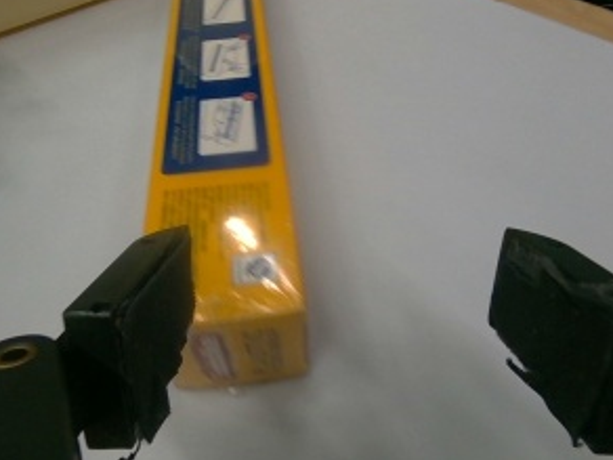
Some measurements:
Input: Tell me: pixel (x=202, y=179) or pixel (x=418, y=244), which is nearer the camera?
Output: pixel (x=202, y=179)
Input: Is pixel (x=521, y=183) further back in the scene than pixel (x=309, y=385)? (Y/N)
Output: Y
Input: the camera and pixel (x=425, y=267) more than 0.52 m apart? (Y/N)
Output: N
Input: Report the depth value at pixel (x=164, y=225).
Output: about 0.156 m
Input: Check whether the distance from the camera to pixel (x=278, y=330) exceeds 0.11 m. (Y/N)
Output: Y
